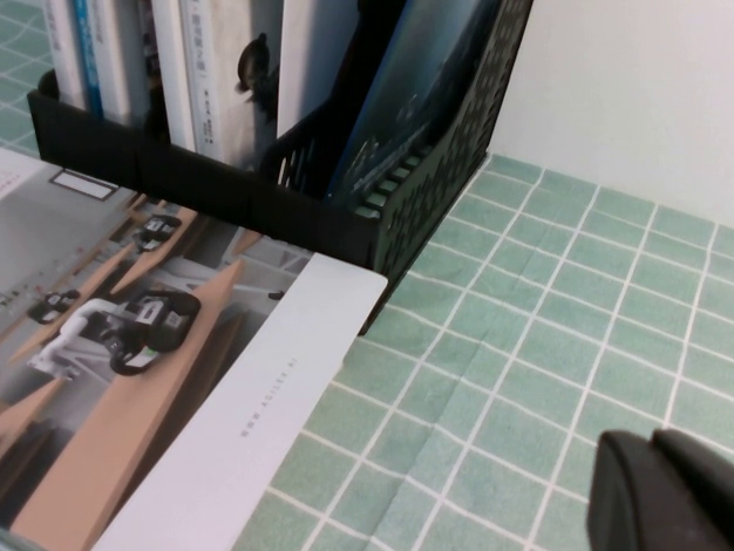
What is the distance between point (90, 337) and point (570, 457), measured point to point in inches?
10.4 inches

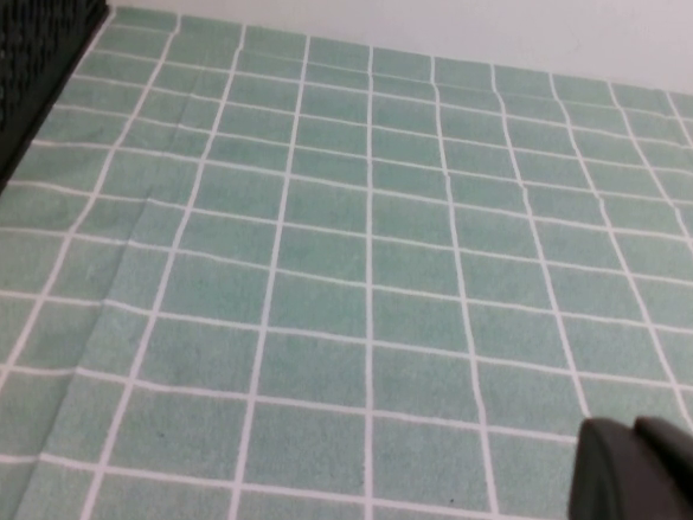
What is the distance between point (524, 7) and point (502, 488), measured point to point in inches?
15.0 inches

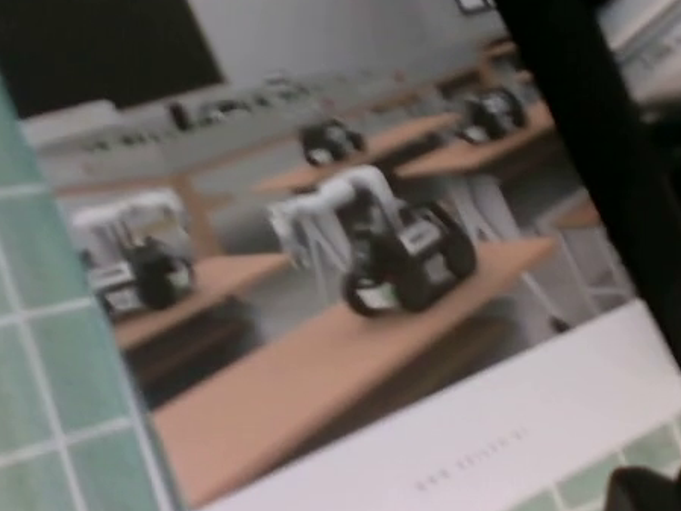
What is the distance between point (255, 115) and point (590, 291), measured point to point in inches?
6.2 inches

